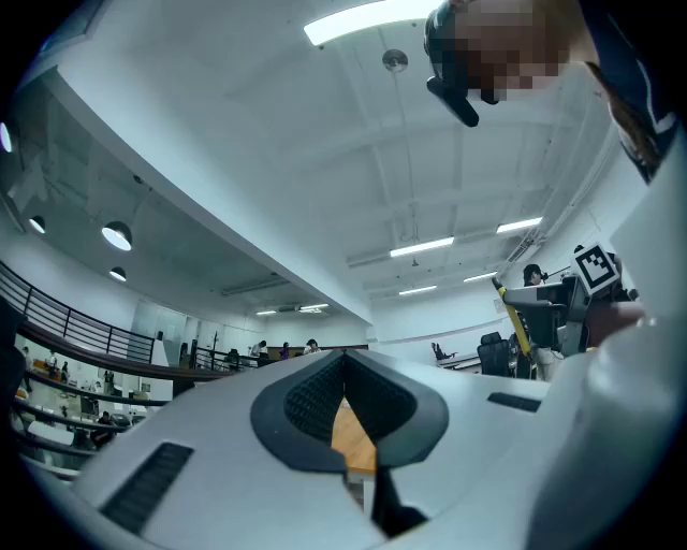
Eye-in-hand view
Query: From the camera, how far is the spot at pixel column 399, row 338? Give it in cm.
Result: 588.0 centimetres
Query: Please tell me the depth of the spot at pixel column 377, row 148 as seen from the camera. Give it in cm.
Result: 213.8 centimetres
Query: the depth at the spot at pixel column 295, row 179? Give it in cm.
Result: 252.9 centimetres
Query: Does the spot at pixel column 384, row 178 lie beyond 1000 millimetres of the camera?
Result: yes
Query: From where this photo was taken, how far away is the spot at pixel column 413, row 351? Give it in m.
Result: 5.586 metres
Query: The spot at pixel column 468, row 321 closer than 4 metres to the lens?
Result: no
